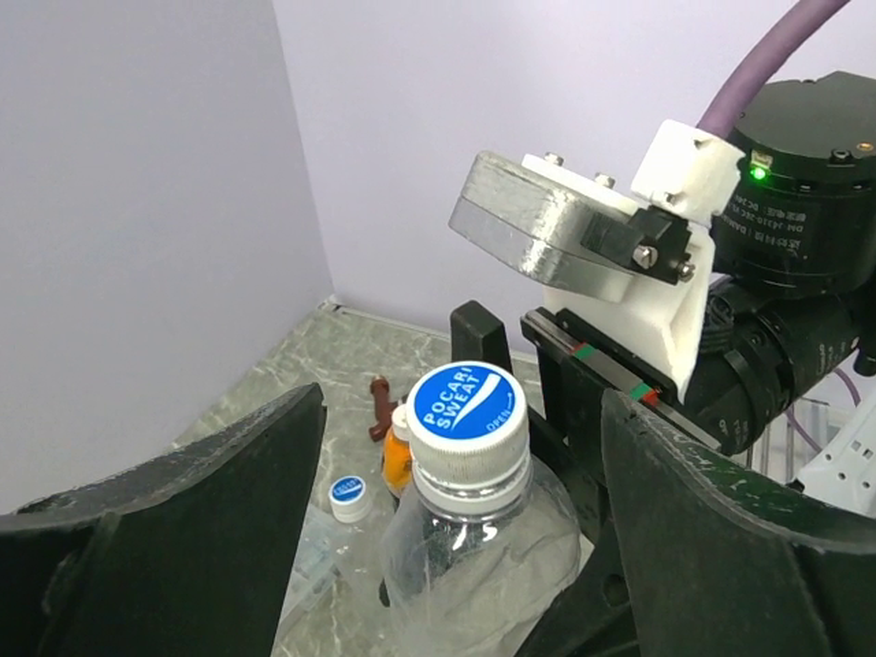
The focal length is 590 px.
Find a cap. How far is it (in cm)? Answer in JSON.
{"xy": [352, 503], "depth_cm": 46.2}
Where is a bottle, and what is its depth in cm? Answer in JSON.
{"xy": [481, 541], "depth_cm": 15.6}
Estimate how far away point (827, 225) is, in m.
0.181
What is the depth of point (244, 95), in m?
0.768
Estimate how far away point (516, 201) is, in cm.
14.7
